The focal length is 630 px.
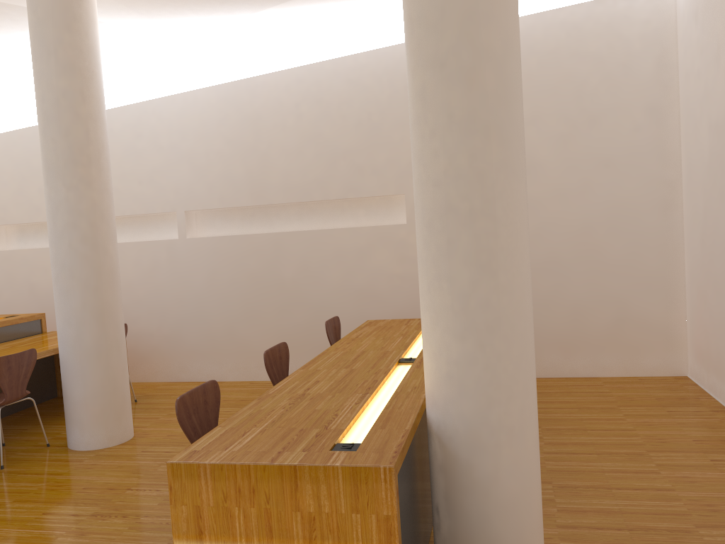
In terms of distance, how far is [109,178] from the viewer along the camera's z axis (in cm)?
427

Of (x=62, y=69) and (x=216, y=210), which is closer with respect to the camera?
(x=62, y=69)

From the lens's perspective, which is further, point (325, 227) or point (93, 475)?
point (325, 227)

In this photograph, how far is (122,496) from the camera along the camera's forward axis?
3.35m

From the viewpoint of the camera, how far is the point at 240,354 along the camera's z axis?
234 inches

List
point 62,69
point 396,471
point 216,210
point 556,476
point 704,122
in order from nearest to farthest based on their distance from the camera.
point 396,471, point 556,476, point 62,69, point 704,122, point 216,210

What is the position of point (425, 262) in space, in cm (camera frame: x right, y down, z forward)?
(24, -4, 233)

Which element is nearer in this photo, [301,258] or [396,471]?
[396,471]

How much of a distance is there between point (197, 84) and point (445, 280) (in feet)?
14.8

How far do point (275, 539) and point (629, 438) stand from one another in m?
2.56

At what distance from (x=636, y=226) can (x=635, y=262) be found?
0.29 meters

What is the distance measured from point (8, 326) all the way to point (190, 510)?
410 centimetres

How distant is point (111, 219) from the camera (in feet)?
14.0

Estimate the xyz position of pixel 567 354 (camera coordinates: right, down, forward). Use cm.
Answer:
(173, 70, 529)

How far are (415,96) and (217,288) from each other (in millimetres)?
4038

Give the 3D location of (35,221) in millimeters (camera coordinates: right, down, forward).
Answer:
(-3294, -509, 6316)

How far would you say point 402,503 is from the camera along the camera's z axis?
2.07 metres

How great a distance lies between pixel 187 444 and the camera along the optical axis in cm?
416

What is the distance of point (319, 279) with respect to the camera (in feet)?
18.7

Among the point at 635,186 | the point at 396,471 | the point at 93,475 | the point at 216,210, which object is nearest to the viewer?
the point at 396,471

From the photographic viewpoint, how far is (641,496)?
117 inches

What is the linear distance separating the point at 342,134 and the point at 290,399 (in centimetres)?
334

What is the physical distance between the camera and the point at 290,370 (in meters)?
5.84
